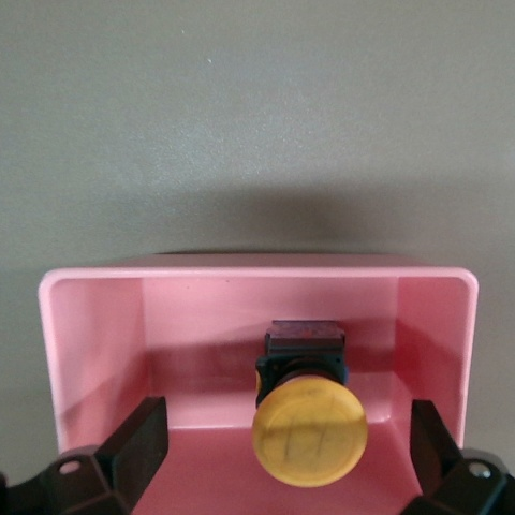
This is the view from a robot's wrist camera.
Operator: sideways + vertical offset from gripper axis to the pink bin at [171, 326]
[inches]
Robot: left: 2.5 inches, up: 0.8 inches
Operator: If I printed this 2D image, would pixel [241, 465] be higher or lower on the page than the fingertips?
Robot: lower
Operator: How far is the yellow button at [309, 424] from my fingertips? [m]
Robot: 0.030 metres
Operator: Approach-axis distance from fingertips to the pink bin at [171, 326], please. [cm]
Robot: 4.6 centimetres
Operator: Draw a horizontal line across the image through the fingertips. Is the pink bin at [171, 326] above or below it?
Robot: above
